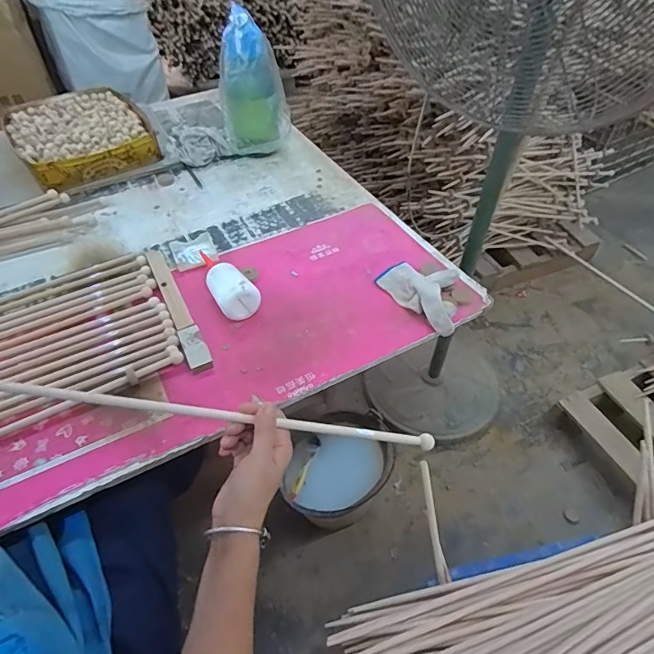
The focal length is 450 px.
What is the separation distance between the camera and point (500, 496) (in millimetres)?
1168

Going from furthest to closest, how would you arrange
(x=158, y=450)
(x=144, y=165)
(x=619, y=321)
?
(x=619, y=321), (x=144, y=165), (x=158, y=450)

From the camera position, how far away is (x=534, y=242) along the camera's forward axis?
1.67 metres

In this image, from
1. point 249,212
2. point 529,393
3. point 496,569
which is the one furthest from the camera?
point 529,393

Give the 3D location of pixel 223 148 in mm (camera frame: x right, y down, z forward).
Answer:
(-241, -414, 1045)

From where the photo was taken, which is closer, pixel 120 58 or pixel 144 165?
pixel 144 165

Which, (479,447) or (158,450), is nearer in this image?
(158,450)

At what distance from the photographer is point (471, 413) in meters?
1.31

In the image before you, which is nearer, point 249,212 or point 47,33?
point 249,212

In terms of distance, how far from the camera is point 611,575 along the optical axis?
2.140ft

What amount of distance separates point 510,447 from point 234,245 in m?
0.93

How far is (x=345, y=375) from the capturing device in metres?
0.64

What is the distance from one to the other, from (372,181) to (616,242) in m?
1.05

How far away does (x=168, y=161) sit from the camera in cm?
102.6

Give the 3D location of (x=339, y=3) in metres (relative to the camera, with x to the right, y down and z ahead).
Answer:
(0.039, -1.032, 1.441)

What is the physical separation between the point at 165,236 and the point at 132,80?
6.340 ft

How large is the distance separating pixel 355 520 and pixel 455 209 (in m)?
0.95

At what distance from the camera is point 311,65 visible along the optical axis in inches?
62.71

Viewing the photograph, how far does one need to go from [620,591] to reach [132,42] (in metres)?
2.70

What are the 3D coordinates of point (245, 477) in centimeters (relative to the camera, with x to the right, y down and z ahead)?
(-8.2, 15.1, 45.2)

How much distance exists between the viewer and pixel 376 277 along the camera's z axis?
2.555 ft

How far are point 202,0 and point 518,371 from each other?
7.491ft

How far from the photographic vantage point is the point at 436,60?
46.12 inches
